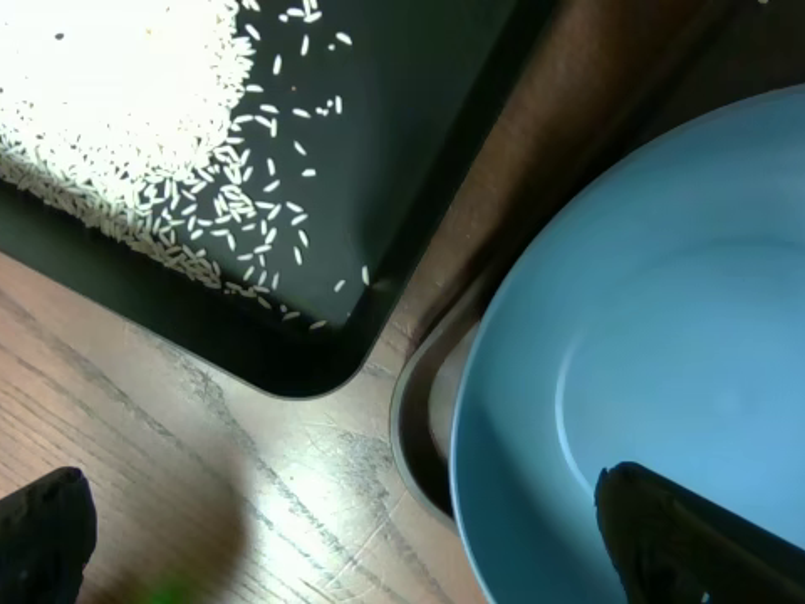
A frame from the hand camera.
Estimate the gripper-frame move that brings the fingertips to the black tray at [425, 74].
right by 0.029 metres, up by 0.061 metres, forward by 0.129 metres
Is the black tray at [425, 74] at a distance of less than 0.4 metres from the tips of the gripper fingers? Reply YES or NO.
YES
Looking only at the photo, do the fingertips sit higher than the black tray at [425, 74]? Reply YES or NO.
NO
